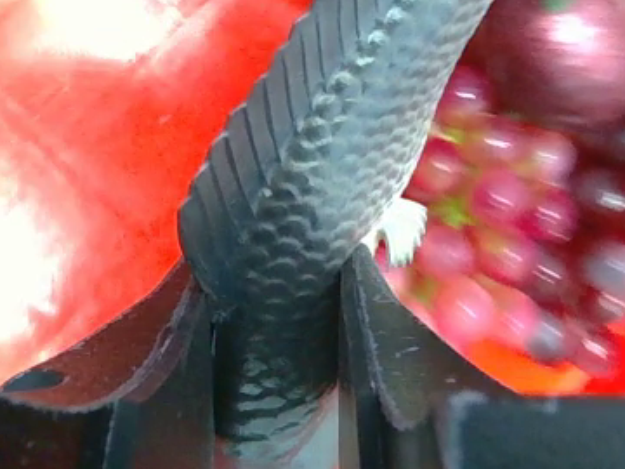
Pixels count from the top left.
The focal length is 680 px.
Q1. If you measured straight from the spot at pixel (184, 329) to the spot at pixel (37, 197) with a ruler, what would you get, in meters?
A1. Around 0.135 meters

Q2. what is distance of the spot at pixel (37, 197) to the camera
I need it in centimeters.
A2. Around 21.0 centimeters

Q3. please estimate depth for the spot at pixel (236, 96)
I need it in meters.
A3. Around 0.220 meters

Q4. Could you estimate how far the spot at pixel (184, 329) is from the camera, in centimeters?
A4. Around 9.5 centimeters

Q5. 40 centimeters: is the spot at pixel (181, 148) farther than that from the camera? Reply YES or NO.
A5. NO

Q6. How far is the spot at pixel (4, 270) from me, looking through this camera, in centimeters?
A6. Around 21.2 centimeters

